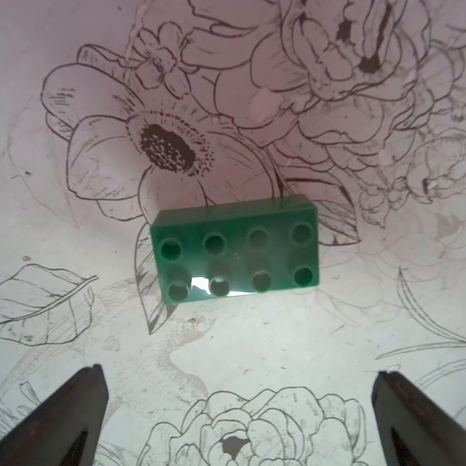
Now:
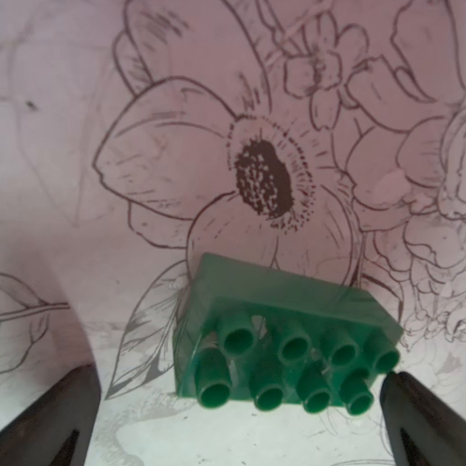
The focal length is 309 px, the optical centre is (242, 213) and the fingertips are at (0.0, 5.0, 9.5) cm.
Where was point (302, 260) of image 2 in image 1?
[227, 189]
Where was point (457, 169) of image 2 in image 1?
[314, 60]
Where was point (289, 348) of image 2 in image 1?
[209, 246]
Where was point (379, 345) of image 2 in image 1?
[289, 220]
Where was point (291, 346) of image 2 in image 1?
[209, 244]
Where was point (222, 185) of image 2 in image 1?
[142, 165]
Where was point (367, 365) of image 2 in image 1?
[291, 241]
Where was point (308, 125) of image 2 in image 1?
[173, 99]
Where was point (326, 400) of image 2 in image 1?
[269, 279]
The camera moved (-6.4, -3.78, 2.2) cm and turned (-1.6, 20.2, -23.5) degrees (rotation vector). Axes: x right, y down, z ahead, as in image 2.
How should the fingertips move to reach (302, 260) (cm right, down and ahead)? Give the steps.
Same point in image 1: (227, 189)
Lens distortion: small
Without the rotation = (227, 189) rotated by (1.6, -20.2, 23.5) degrees = (128, 151)
Shift in x = 128 - 302 = -174 px
Pixels from centre = 128 - 242 = -114 px
Depth = (focal length * move right - pixels from centre * move ahead) / shift = (309 * (-6.4) - (-114) * 2.2) / (-174) = (-1977.6 - (-250.8)) / (-174) = -1726.8 / (-174) = 9.9 cm
Right of the camera = (x - centre x) * depth / focal length = (302 - 242) * 9.9 / 309 = 1.9 cm
Down from the camera = (y - centre y) * depth / focal length = (260 - 213) * 9.9 / 309 = 1.5 cm
Offset = (right, down, depth) - fingertips = (1.9, 1.5, 9.9) - (0.0, 5.0, 9.5) = (1.9, -3.5, 0.4) cm
If I closed now, would that point be between the fingertips? no
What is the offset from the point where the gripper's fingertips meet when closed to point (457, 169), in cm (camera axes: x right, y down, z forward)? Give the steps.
Same point in image 1: (314, 60)
Lens distortion: small
Without the rotation = (314, 60) rotated by (1.6, -20.2, 23.5) degrees = (261, 76)
Shift in x = 261 - 457 = -196 px
Pixels from centre = 261 - 242 = 19 px
Depth = (focal length * move right - pixels from centre * move ahead) / shift = (309 * (-6.4) - 19 * 2.2) / (-196) = (-1977.6 - 41.8) / (-196) = -2019.4 / (-196) = 10.3 cm
Right of the camera = (x - centre x) * depth / focal length = (457 - 242) * 10.3 / 309 = 7.2 cm
Down from the camera = (y - centre y) * depth / focal length = (169 - 213) * 10.3 / 309 = -1.5 cm
Offset = (right, down, depth) - fingertips = (7.2, -1.5, 10.3) - (0.0, 5.0, 9.5) = (7.2, -6.5, 0.8) cm
If I closed now, would that point be between the fingertips? no
